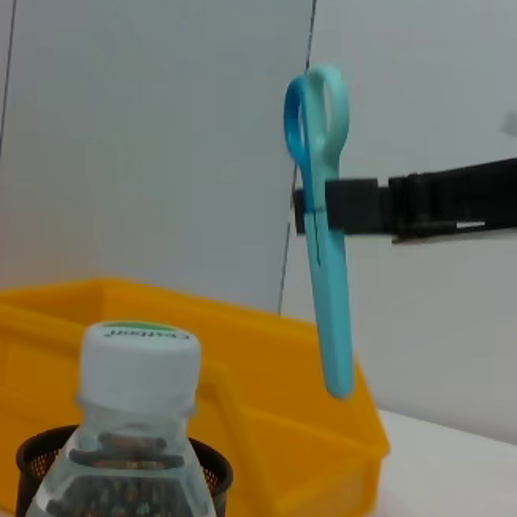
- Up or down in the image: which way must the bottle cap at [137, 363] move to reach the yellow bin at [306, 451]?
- Down.
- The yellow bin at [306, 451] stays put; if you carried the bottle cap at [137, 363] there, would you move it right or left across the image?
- Right.
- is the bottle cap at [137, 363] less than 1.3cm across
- Nope.
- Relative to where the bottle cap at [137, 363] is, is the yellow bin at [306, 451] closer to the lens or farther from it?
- Farther.
